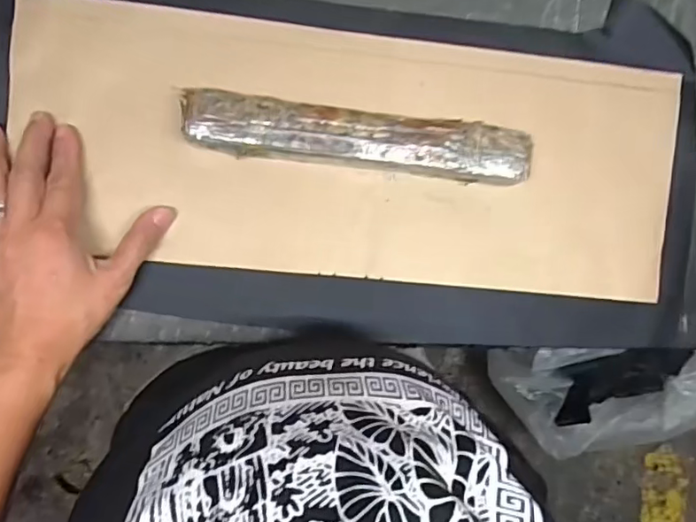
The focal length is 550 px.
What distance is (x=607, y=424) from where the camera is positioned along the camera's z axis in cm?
121.1

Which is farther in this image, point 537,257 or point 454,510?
point 537,257

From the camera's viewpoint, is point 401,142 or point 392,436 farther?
point 401,142

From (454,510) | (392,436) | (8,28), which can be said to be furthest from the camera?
(8,28)

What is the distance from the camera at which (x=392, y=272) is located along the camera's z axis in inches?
17.39

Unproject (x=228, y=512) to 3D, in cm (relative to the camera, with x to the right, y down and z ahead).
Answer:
(-5.0, 10.6, 22.9)

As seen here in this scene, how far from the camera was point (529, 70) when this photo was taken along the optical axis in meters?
0.448

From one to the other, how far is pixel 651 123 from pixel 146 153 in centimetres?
41.3

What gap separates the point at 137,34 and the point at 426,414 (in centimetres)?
34.9

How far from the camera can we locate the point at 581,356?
108.6 centimetres

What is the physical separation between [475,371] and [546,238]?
96.5 cm

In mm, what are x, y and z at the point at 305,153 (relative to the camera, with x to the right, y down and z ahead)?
(-32, -80, 406)

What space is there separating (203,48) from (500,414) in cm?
115.7

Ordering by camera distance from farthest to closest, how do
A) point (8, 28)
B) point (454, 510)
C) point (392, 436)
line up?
point (8, 28) → point (392, 436) → point (454, 510)

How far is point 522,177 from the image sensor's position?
0.422 m

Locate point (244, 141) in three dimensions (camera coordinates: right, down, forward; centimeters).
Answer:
(-7.4, -8.6, 39.2)

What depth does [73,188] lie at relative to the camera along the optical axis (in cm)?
39.4

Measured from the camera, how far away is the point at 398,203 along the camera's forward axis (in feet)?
1.439

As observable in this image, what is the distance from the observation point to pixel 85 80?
409mm

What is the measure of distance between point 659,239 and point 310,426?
36.6 centimetres

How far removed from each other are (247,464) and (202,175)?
259 millimetres

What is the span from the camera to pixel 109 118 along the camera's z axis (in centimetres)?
41.5

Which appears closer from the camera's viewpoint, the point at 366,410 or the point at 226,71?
the point at 366,410
